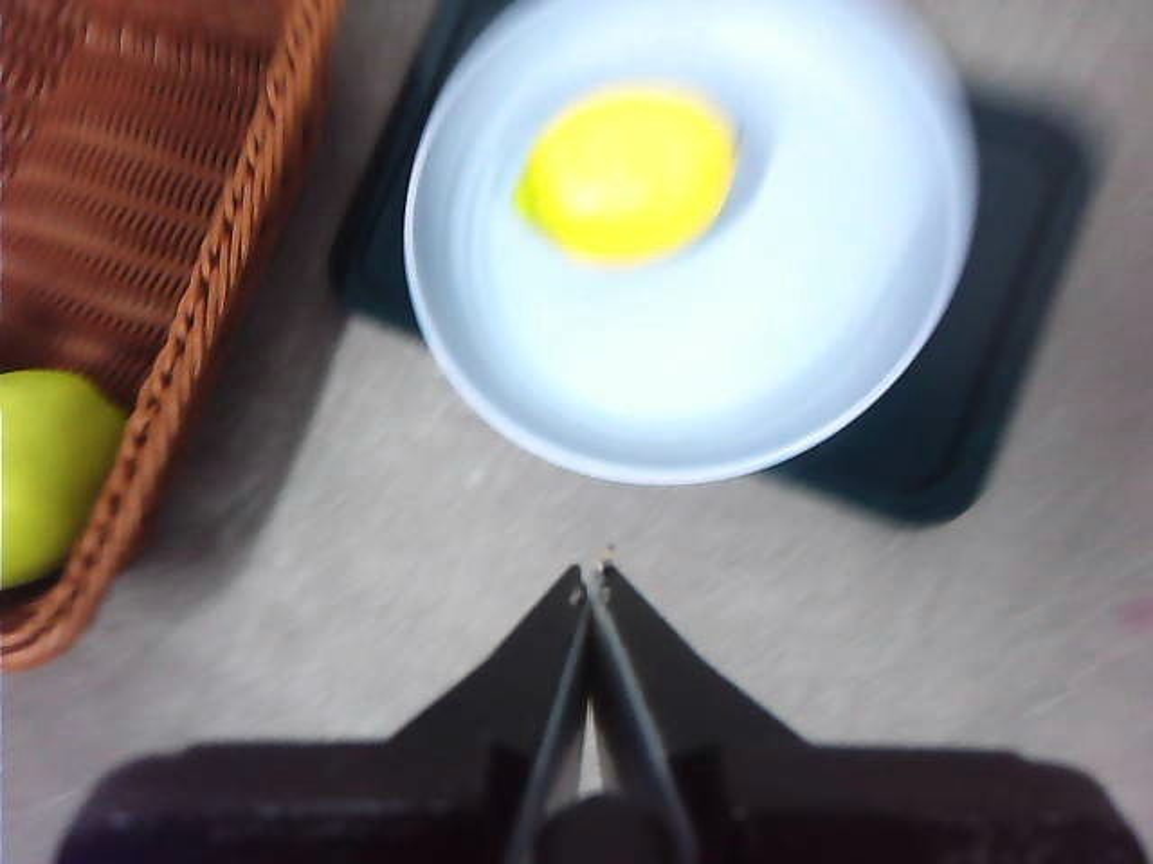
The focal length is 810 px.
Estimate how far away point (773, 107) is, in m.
0.300
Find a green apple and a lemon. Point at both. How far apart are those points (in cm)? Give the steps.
Green apple: pixel (62, 431), depth ~ 28.2 cm
Lemon: pixel (626, 179), depth ~ 25.9 cm
Gap in the image plane ~ 21.0 cm
Depth gap = 28.2 - 25.9 = 2.3 cm
Straight-line distance = sqrt(gap in the image plane**2 + depth gap**2) = sqrt(21.0**2 + 2.3**2) = 21.1 cm
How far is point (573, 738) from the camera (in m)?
0.104
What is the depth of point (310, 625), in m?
0.317
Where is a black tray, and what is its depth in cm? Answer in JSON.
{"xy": [910, 459], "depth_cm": 28.2}
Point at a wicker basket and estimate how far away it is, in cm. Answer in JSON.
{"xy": [163, 117], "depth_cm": 35.5}
